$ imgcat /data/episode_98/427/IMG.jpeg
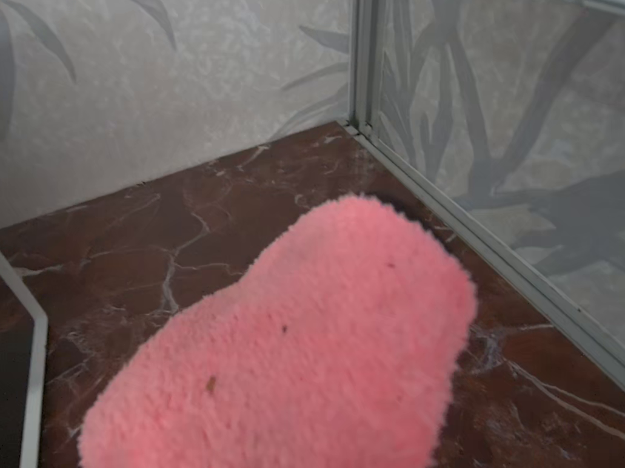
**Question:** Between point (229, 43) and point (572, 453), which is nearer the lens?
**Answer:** Point (572, 453).

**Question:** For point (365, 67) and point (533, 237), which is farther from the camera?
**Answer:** Point (365, 67).

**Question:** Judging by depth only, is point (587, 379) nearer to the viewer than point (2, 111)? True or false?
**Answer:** True.

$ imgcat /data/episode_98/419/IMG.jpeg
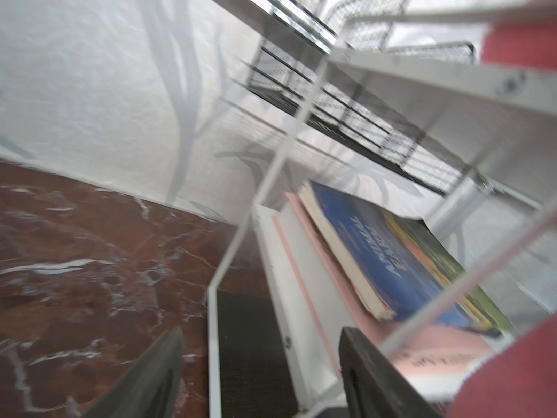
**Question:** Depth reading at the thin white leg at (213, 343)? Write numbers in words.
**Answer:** Thirty centimetres.

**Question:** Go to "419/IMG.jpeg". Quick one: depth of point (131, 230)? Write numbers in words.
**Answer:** Thirty-eight centimetres.

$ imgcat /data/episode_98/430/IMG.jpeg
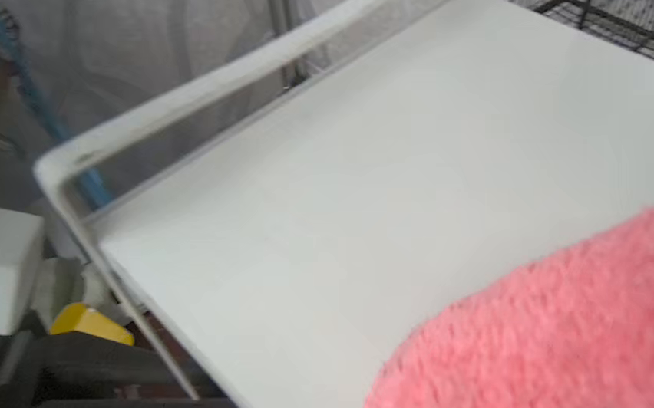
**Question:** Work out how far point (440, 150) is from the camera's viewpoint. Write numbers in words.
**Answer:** Seventeen centimetres.

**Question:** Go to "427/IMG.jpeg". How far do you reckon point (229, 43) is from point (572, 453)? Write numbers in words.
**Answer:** Fifty centimetres.

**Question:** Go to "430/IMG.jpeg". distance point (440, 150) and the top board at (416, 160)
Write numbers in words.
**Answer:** One centimetre.

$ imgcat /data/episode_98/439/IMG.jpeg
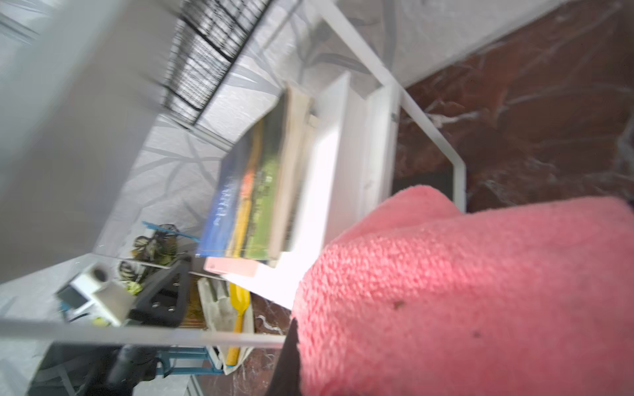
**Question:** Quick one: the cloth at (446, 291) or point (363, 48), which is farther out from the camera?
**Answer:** Point (363, 48).

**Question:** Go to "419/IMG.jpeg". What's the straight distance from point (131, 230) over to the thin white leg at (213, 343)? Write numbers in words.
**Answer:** Twenty-three centimetres.

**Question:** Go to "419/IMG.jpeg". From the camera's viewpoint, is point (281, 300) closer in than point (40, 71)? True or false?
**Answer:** True.

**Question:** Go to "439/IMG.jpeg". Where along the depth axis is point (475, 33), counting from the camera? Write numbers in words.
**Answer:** Thirty-six centimetres.

